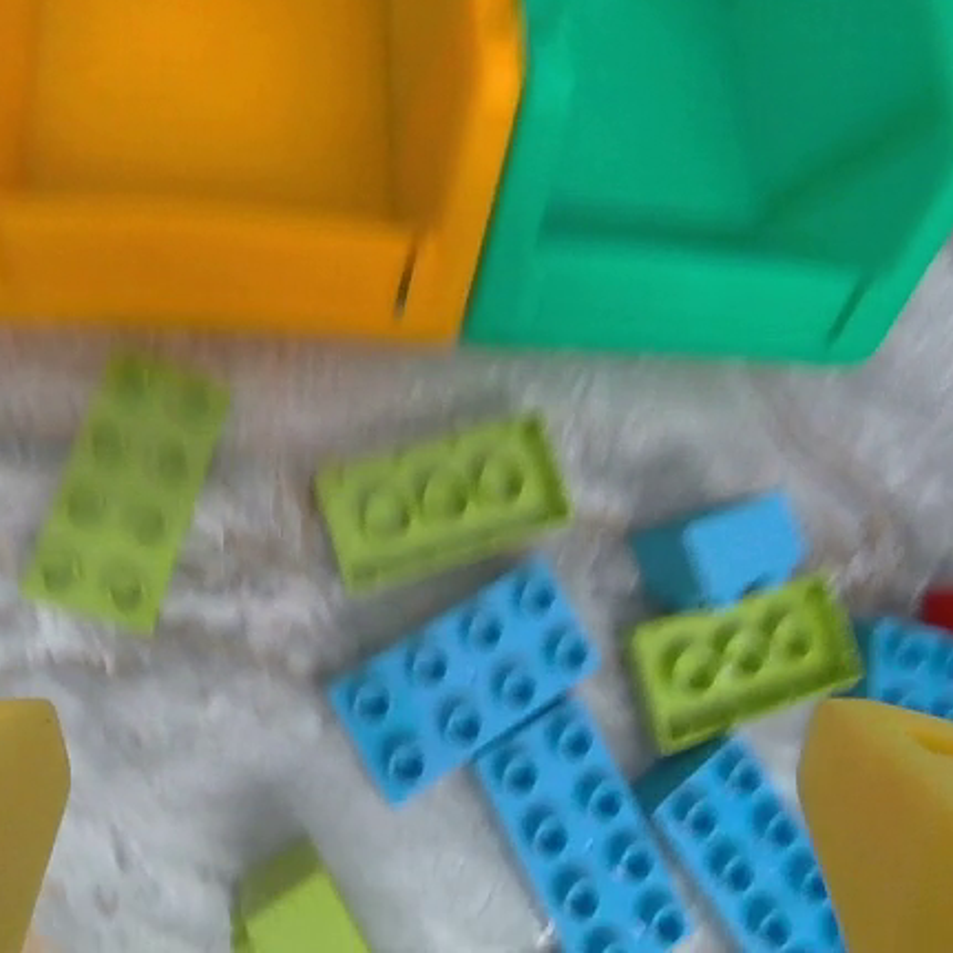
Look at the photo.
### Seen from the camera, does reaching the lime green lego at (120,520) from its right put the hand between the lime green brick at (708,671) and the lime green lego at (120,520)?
yes

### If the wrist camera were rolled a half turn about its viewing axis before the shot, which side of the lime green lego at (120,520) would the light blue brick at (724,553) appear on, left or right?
left

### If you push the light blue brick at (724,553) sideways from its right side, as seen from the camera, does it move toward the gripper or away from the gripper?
toward the gripper

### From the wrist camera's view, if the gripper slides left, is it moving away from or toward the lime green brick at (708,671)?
away from

